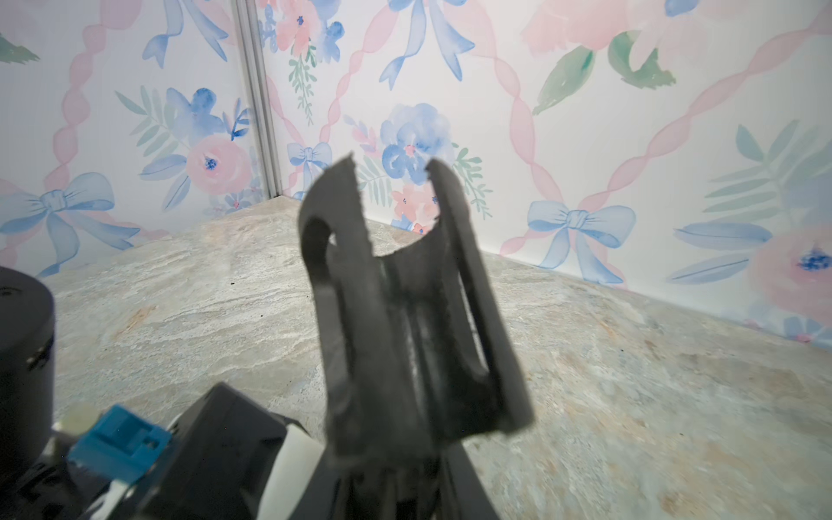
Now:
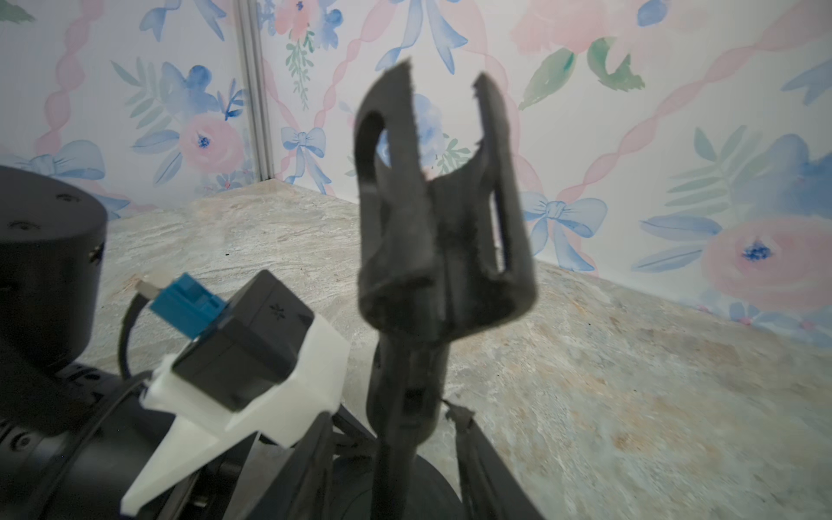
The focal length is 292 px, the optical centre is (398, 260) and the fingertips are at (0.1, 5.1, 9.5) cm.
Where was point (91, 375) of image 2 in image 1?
[51, 479]
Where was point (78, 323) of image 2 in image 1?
[28, 430]
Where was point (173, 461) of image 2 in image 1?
out of view
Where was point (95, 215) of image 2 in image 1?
[40, 309]
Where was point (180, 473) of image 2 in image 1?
out of view
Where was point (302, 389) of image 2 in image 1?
out of view
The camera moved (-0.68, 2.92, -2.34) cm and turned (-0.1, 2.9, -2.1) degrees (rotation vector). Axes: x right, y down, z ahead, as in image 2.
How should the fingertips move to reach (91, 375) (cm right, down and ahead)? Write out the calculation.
In image 1: (51, 479)
Lens distortion: small
Without the rotation = (51, 479) rotated by (0.1, -2.9, 2.1) degrees = (5, 479)
Disparity in y = 479 - 375 = 104 px
Pixels from centre = 479 - 260 = 219 px
Depth = (focal length × move down - pixels from centre × move ahead) / disparity = (292 × 2.92 - 219 × (-2.34)) / 104 = (852.64 - (-512.46)) / 104 = 1365.1 / 104 = 13.1 cm
Right of the camera ≈ -13.8 cm
Down from the camera ≈ 4.9 cm
From the fingertips = (right, down, depth) - fingertips = (-13.8, 4.9, 13.1) - (0.1, 5.1, 9.5) = (-13.9, -0.2, 3.6) cm
Would the fingertips close on that exact spot? no
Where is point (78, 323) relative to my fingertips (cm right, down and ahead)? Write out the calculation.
In image 1: (28, 430)
Lens distortion: small
Without the rotation = (28, 430) rotated by (0.1, -2.9, 2.1) degrees = (-19, 426)
Disparity in y = 426 - 323 = 103 px
Pixels from centre = 426 - 260 = 166 px
Depth = (focal length × move down - pixels from centre × move ahead) / disparity = (292 × 2.92 - 166 × (-2.34)) / 103 = (852.64 - (-388.44)) / 103 = 1241.08 / 103 = 12.0 cm
Right of the camera ≈ -13.2 cm
Down from the camera ≈ 2.4 cm
From the fingertips = (right, down, depth) - fingertips = (-13.2, 2.4, 12.0) - (0.1, 5.1, 9.5) = (-13.3, -2.7, 2.5) cm
Would the fingertips close on that exact spot? no
